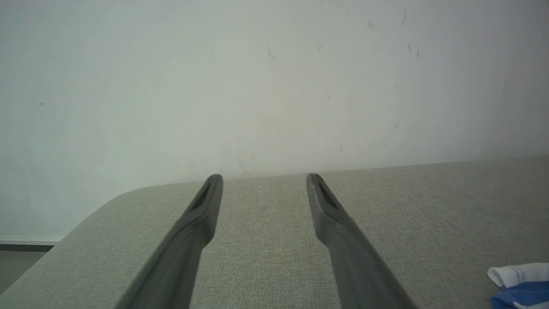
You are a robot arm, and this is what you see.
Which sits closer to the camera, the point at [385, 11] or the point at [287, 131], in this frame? point at [385, 11]
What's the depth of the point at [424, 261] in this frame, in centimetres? 21.0
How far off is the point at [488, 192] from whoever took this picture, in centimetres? 27.6
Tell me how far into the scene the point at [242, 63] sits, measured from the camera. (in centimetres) 43.4
